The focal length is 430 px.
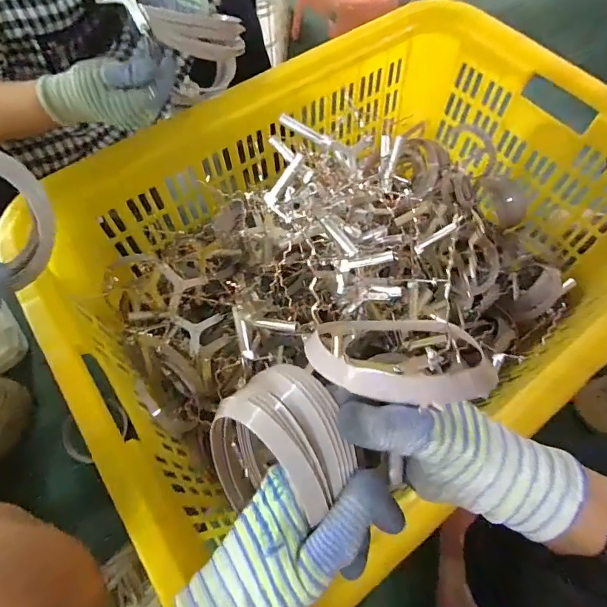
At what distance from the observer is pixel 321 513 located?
246mm

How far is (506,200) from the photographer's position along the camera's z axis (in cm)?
85.4

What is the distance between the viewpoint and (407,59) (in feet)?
2.581

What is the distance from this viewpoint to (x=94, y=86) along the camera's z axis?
0.458 meters

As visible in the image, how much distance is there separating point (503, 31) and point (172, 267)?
663mm

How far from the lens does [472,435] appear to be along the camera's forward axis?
0.258 metres

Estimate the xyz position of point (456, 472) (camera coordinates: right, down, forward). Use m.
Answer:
(0.090, 0.098, 0.256)

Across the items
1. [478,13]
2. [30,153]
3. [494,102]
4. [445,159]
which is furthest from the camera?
[445,159]

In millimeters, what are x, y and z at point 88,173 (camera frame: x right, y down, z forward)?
(-291, -179, 581)

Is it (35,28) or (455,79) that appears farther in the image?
(455,79)

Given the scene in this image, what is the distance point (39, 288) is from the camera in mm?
494

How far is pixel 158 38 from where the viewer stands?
0.489 m

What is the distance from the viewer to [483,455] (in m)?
0.255

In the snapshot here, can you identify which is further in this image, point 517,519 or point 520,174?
point 520,174

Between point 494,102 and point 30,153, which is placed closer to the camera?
point 30,153

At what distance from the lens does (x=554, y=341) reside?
26.36 inches

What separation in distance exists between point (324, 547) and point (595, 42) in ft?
7.941

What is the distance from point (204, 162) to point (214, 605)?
59.0 centimetres

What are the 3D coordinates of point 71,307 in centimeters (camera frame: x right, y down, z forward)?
(-28.6, 0.3, 53.8)

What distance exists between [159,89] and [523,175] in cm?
66.9

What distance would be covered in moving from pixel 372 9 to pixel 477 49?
23.05 inches

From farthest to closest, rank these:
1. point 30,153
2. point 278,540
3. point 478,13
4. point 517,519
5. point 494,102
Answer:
1. point 494,102
2. point 478,13
3. point 30,153
4. point 517,519
5. point 278,540

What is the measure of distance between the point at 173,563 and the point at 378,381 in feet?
0.901
